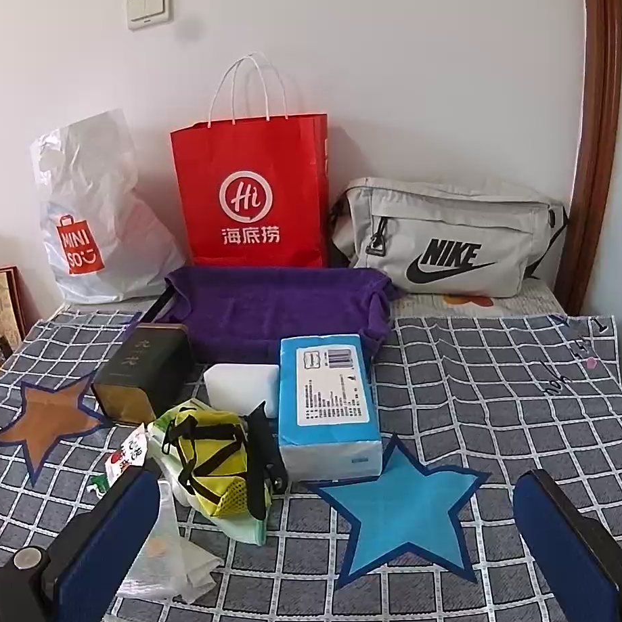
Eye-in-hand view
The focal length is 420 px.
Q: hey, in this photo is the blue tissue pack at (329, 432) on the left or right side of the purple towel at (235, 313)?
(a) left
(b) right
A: b
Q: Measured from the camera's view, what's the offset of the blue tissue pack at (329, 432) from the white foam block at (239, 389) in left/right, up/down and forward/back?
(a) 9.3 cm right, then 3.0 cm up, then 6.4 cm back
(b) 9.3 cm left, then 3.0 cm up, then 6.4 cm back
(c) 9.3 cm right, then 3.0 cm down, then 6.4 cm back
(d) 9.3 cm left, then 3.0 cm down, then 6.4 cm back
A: c
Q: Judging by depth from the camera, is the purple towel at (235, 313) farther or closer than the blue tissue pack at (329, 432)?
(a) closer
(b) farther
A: b
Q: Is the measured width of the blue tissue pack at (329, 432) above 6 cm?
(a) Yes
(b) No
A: a
